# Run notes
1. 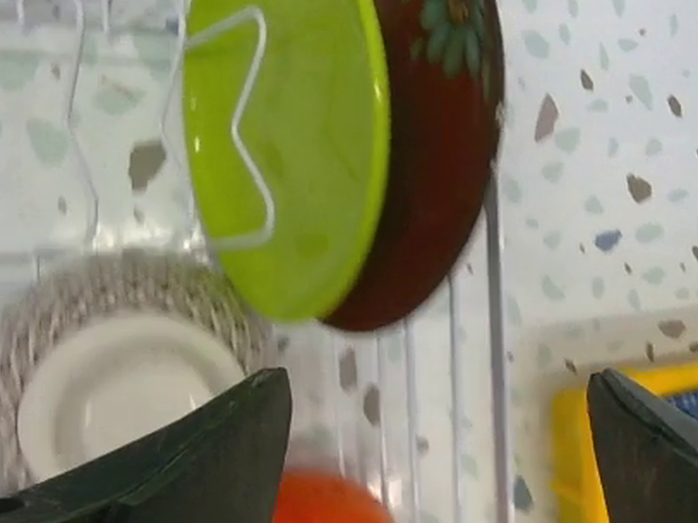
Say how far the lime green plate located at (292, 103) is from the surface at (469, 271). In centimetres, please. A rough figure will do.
About 16 cm
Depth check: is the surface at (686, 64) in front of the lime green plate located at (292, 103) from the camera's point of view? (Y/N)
N
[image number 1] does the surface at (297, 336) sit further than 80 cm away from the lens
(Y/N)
N
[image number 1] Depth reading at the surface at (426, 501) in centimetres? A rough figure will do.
About 35 cm
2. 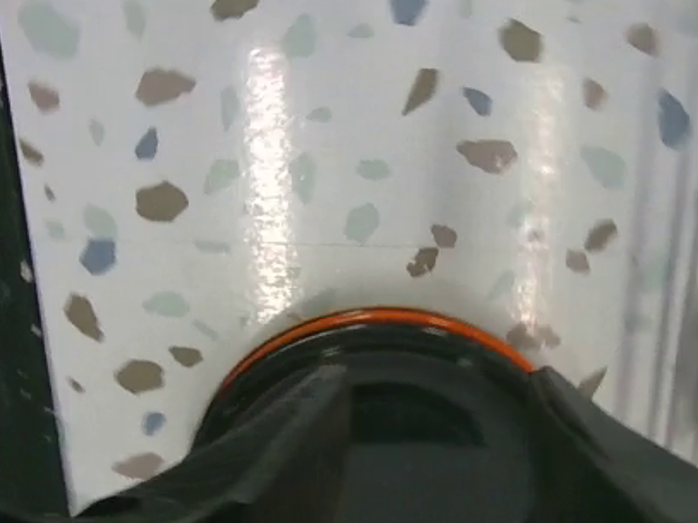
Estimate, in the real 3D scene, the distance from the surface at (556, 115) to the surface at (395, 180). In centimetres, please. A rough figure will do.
About 6 cm
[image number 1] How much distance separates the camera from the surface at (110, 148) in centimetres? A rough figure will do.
About 31 cm
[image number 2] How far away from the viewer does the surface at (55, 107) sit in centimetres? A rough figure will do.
About 25 cm
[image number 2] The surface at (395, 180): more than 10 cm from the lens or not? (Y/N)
Y
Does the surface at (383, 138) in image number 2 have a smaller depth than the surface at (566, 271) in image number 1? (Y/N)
Y
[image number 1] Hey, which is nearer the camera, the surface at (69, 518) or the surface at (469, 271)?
The surface at (69, 518)
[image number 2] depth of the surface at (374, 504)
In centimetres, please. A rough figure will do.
About 27 cm
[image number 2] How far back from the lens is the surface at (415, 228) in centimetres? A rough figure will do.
About 25 cm
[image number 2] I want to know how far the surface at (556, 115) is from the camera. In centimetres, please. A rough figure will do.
About 23 cm
